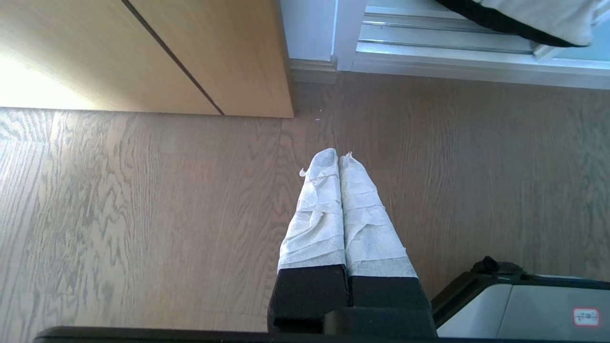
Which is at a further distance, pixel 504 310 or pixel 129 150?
pixel 129 150

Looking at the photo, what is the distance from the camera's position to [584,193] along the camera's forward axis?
0.673m

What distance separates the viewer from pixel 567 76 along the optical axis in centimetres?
67.1

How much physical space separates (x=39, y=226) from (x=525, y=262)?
105.8 centimetres

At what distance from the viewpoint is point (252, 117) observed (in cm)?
70.5

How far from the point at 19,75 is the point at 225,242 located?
0.468m

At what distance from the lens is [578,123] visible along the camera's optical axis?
69.4 centimetres

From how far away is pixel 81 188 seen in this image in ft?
2.244

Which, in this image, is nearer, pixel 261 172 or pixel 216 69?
pixel 216 69

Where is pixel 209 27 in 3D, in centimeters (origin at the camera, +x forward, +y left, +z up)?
(37.1, 11.5, 17.8)

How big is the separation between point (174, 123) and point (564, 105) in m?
0.885

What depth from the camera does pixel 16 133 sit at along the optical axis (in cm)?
70.3

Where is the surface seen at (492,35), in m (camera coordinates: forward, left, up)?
(0.643, -0.389, 0.295)

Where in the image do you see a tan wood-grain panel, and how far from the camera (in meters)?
(143, 53), 0.436 meters

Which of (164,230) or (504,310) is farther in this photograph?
(164,230)

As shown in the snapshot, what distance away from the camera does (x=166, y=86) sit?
0.547 m

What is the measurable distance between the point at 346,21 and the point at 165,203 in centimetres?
51.9

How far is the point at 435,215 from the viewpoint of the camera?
672 millimetres
